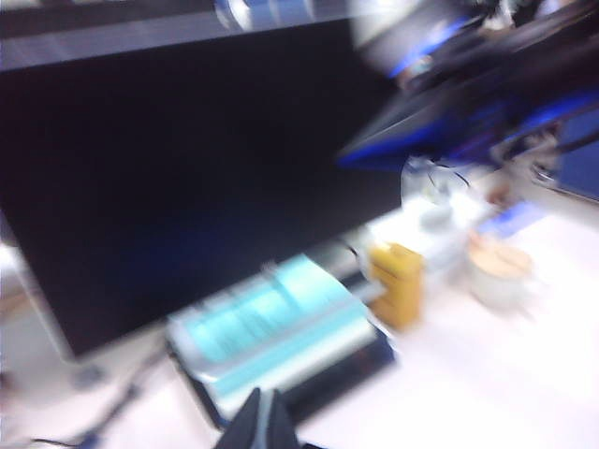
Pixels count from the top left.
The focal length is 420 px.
The camera sees the spot at pixel (x=218, y=76) at a depth of 46 centimeters.
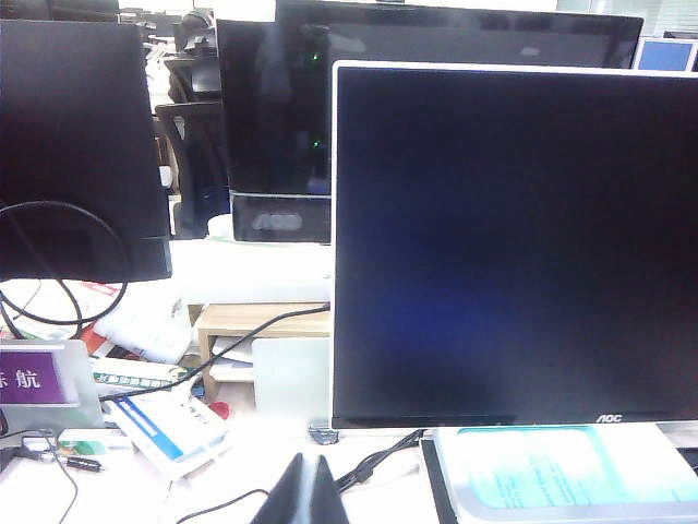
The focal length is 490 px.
The camera sees the spot at pixel (x=438, y=312) at a depth of 41 centimeters.
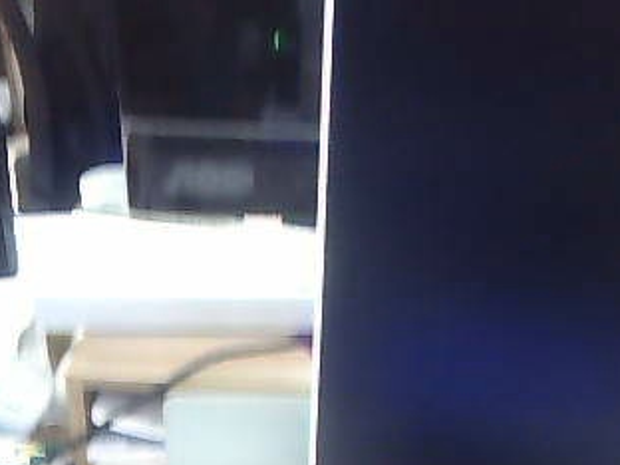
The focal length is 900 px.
The camera sees the spot at pixel (x=376, y=14) at a depth of 35 centimeters.
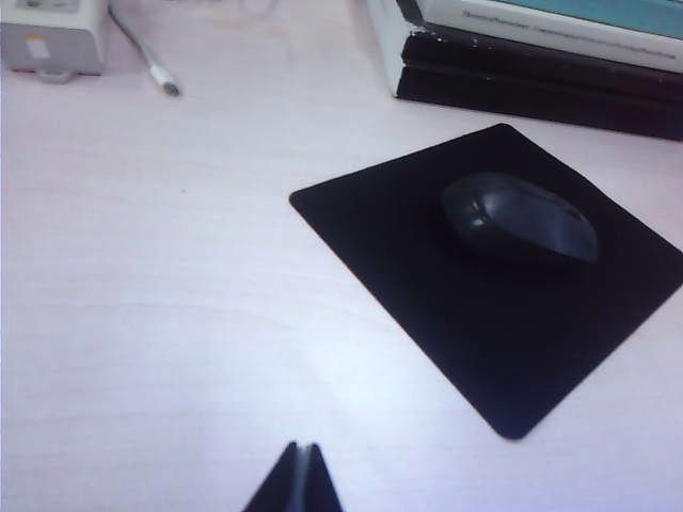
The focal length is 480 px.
The camera sees the spot at pixel (x=278, y=298) at a depth of 24 centimeters.
